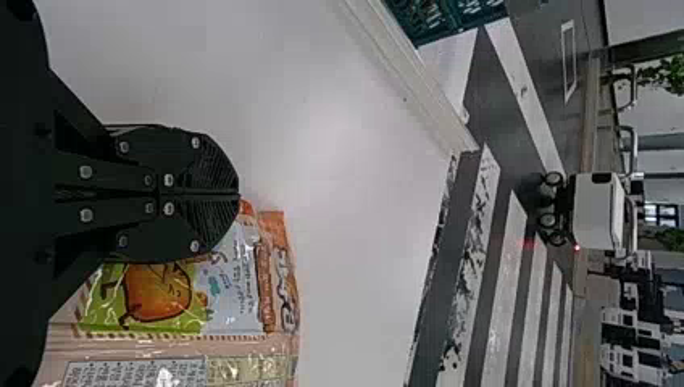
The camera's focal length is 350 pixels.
Input: In this image, which is closer: point (349, 334) or point (418, 342)?
Output: Point (349, 334).
Input: Say whether point (649, 152) is located less than 20 feet from the camera that shot this. Return a boolean.
Output: False
Input: What's the front-to-back distance from point (157, 79) to point (570, 112), relative to the camera? No need to be exact.
Output: 17 feet.
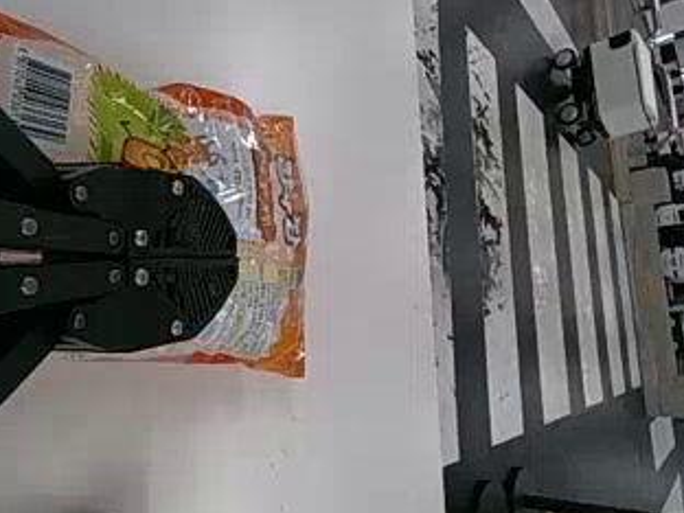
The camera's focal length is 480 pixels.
Input: In this image, which is closer: point (557, 384) or point (176, 53)?
Output: Point (176, 53).
Input: Say whether point (599, 283) is located less than 28 feet from the camera that shot this. Return a boolean.
Output: True
Input: What's the front-to-back distance from point (268, 169) to point (498, 404), relative to the camera? No need to be exact.
Output: 7 feet.
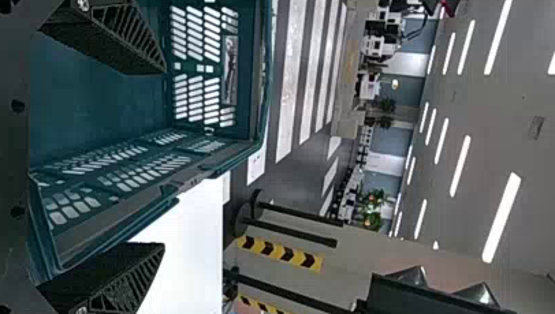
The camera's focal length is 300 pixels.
Input: In this image, which is closer: point (237, 291) or point (365, 146)?
Output: Point (237, 291).
Input: Say whether point (157, 14) is located less than 2.1 feet from the camera that shot this. Return a boolean.
Output: True
Input: What's the front-to-back distance from point (271, 184) to point (434, 183), relative to the camera? No need to be exact.
Output: 14 feet.
